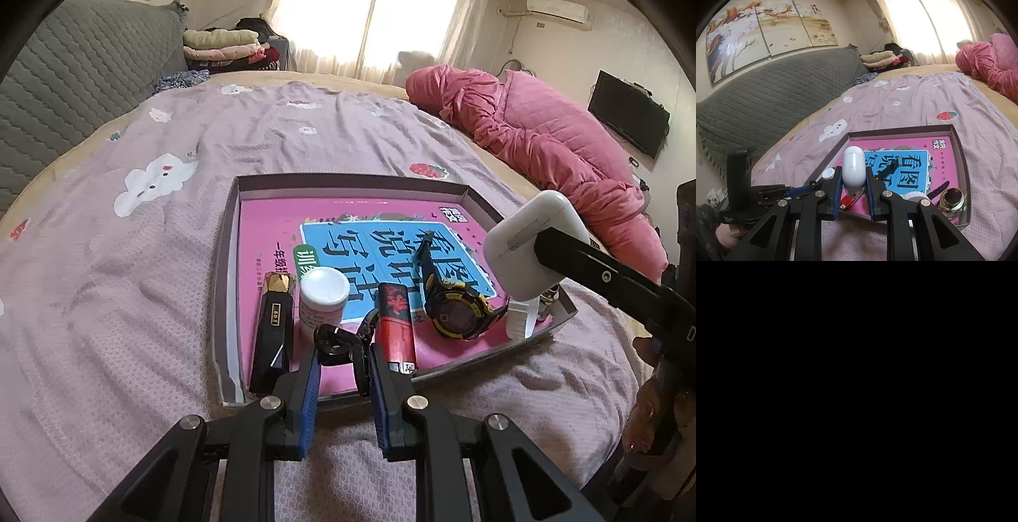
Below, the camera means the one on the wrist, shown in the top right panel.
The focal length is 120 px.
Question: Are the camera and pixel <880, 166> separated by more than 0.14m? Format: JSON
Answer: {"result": true}

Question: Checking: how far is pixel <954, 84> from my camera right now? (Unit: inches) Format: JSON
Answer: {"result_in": 17.2}

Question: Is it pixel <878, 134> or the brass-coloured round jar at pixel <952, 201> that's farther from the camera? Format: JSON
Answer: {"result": "pixel <878, 134>"}

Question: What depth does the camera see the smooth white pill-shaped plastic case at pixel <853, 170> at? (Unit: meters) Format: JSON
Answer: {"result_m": 0.099}

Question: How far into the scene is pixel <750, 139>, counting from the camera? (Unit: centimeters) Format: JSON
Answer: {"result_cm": 53.7}

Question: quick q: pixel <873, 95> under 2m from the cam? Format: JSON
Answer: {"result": true}

